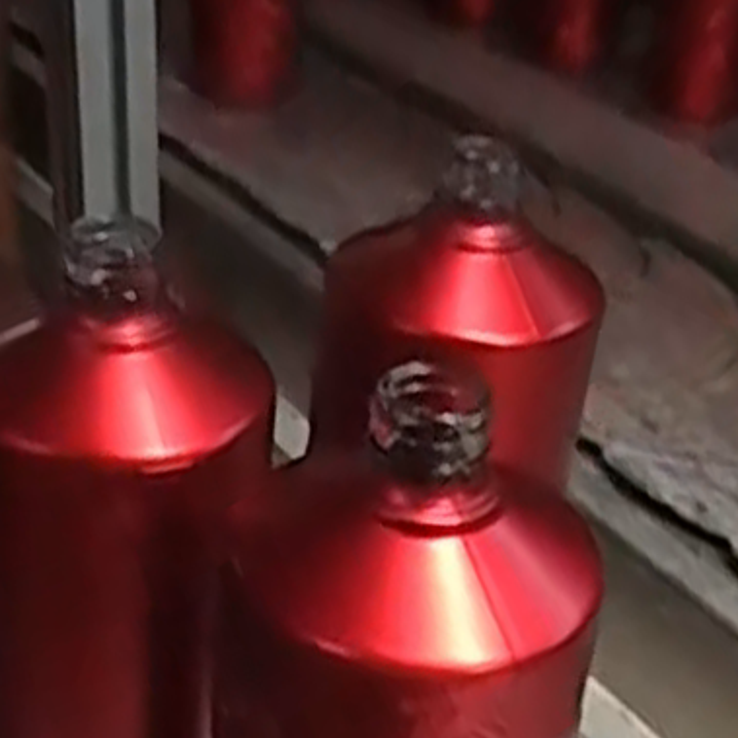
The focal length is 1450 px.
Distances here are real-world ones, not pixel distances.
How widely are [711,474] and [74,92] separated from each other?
15.28 inches

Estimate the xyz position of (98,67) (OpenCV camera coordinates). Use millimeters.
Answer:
(-141, -156, 760)

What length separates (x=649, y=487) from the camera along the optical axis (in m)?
0.61

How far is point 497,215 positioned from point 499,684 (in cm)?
17.6

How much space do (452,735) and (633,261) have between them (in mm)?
568

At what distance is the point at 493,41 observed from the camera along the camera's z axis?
1257 millimetres

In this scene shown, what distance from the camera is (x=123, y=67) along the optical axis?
76.6 cm

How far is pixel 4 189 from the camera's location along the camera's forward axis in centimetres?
78.9

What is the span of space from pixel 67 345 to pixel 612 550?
0.889ft

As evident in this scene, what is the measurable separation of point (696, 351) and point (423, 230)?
0.36m

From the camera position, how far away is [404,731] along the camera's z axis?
0.28 metres

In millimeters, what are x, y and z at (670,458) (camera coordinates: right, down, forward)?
(131, 39, 635)

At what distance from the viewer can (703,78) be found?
105.9cm

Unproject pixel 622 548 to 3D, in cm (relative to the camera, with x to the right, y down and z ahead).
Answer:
(9.5, 6.7, 54.5)

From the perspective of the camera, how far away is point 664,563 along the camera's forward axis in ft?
1.82

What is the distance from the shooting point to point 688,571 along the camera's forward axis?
55.7 cm

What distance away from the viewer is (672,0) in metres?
1.03
